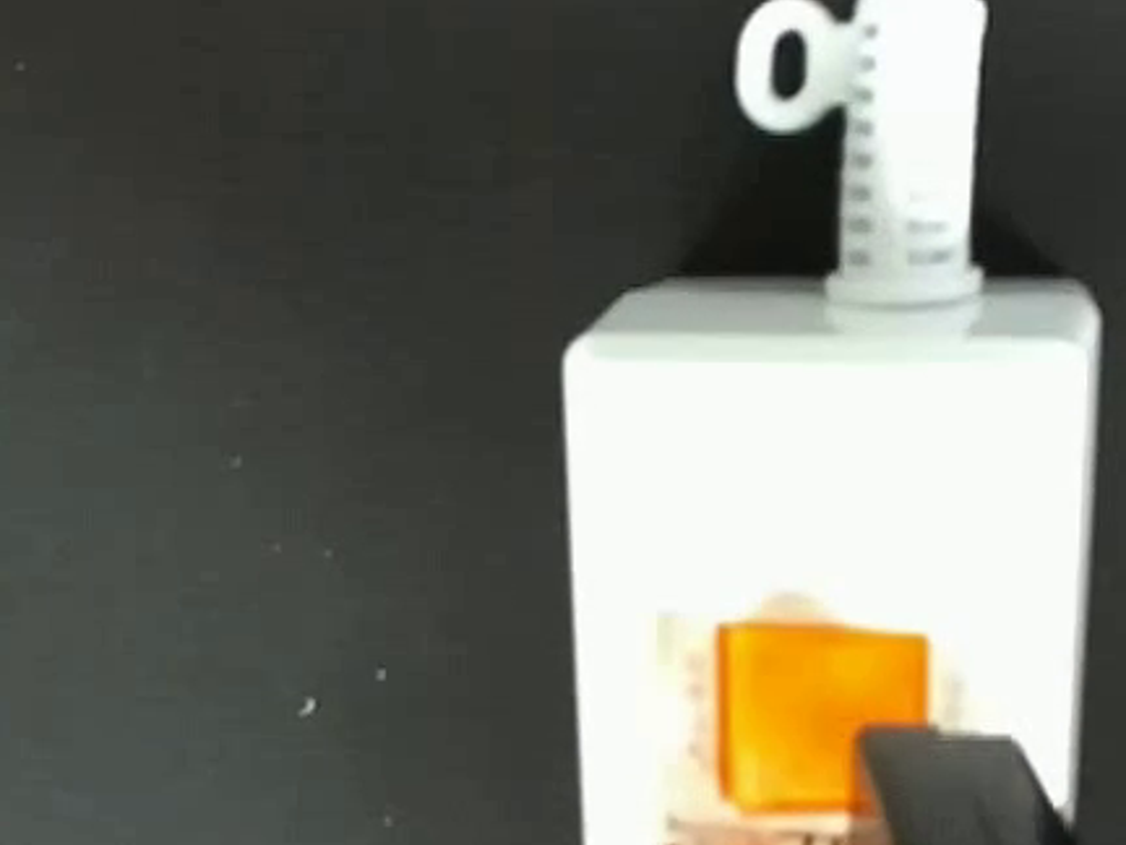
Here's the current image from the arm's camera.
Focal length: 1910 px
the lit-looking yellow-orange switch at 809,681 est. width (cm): 2.0
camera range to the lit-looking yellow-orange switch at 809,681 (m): 0.187
